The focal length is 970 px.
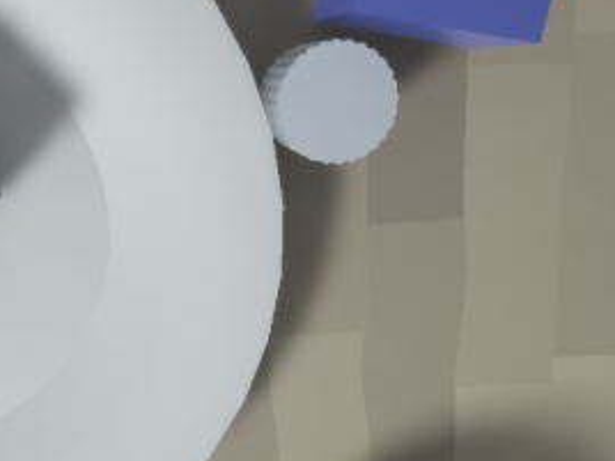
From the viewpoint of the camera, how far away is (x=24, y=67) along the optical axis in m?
0.218

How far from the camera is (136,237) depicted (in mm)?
226

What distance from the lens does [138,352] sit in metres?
0.228

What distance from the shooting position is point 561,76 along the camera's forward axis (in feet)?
0.802

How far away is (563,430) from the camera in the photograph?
0.260 m

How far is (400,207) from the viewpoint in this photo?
0.243 meters

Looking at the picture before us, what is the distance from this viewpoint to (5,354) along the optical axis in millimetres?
228

